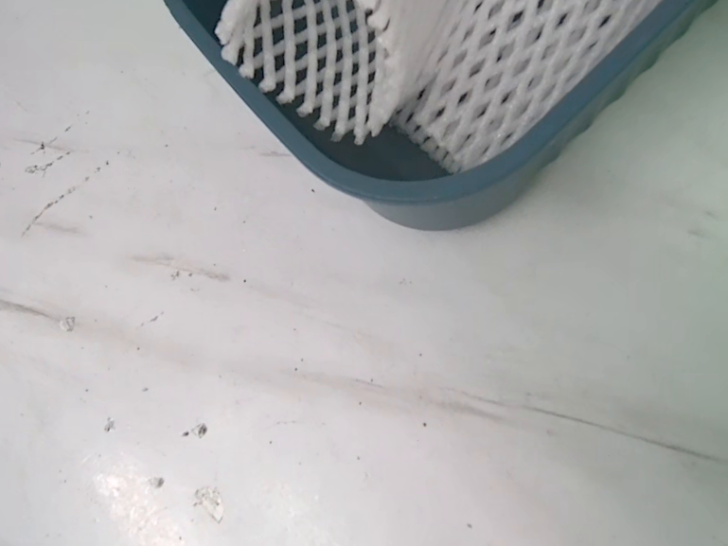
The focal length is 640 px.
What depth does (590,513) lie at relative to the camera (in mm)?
205

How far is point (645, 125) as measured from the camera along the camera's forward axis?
9.03 inches

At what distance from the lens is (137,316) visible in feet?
0.856

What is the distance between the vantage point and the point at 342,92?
7.78 inches

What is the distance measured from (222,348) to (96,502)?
7.2 centimetres

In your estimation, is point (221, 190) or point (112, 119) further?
point (112, 119)

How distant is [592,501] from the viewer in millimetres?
205

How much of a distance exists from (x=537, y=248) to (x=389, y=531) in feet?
0.344

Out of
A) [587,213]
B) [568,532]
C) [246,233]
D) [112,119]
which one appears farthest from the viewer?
[112,119]

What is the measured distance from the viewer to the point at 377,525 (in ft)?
0.718

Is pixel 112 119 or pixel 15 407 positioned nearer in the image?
pixel 15 407

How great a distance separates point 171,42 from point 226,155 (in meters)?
0.066

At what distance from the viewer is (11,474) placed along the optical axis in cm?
25.7

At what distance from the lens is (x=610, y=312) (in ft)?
0.712

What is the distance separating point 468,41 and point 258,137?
4.01 inches

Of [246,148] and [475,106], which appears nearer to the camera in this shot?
[475,106]

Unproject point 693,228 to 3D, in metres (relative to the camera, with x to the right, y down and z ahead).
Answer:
(0.113, -0.015, 0.217)

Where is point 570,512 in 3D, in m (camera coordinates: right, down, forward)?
(0.066, 0.071, 0.206)

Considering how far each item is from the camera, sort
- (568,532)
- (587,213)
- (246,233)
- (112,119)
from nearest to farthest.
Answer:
(568,532) → (587,213) → (246,233) → (112,119)

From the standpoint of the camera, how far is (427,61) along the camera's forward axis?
21.1 cm

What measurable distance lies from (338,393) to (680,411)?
0.375 ft

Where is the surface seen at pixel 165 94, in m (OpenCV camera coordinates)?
(-0.090, -0.076, 0.287)

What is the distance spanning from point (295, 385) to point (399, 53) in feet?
0.383
